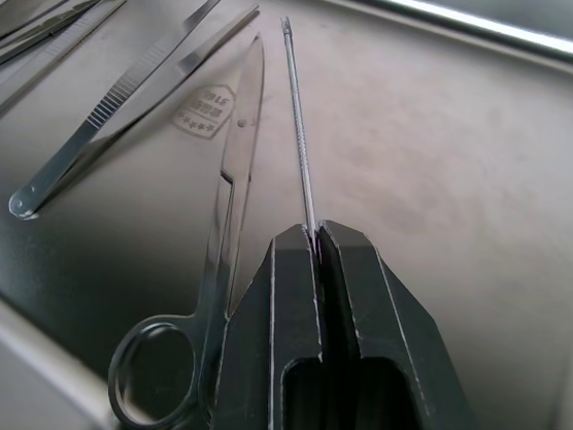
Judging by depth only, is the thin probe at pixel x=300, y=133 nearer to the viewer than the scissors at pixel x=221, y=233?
nope
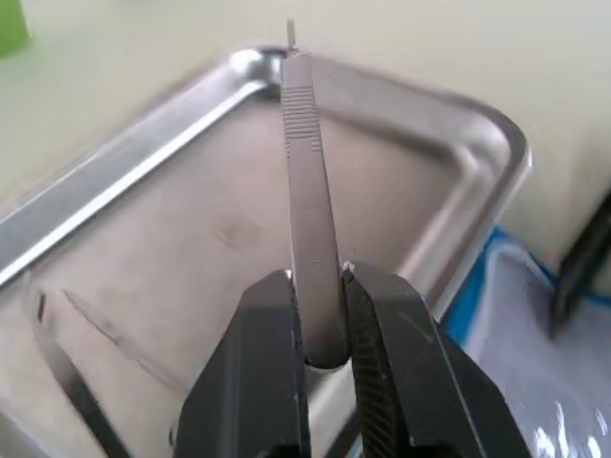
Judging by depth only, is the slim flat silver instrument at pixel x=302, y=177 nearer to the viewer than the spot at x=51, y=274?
yep
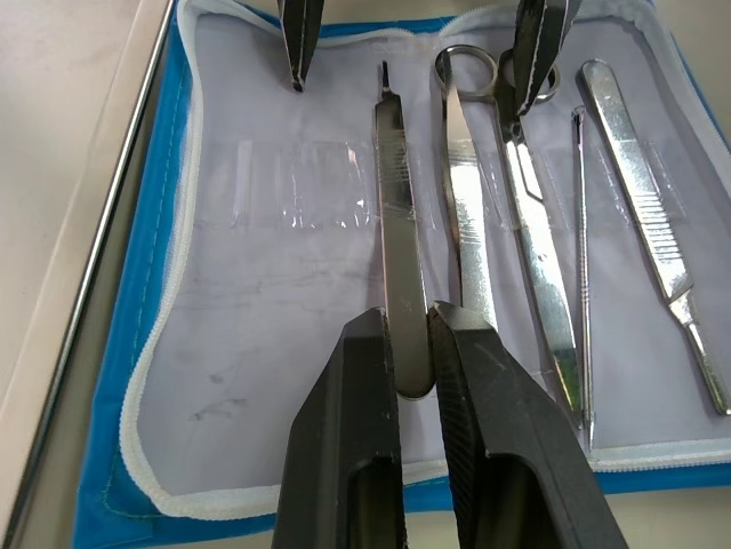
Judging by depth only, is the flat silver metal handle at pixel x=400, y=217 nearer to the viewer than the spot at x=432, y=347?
nope
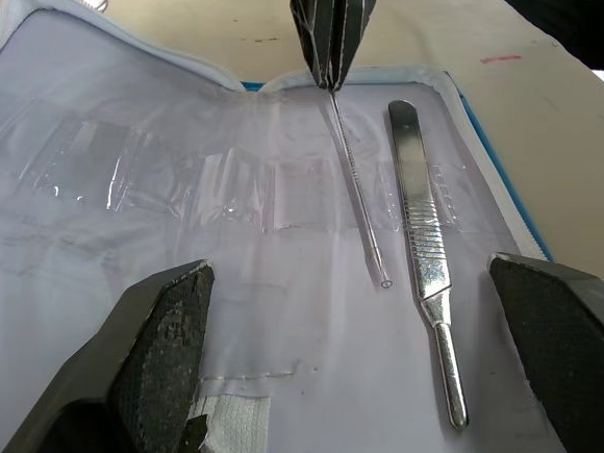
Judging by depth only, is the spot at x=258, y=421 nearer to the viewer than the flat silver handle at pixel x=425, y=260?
yep
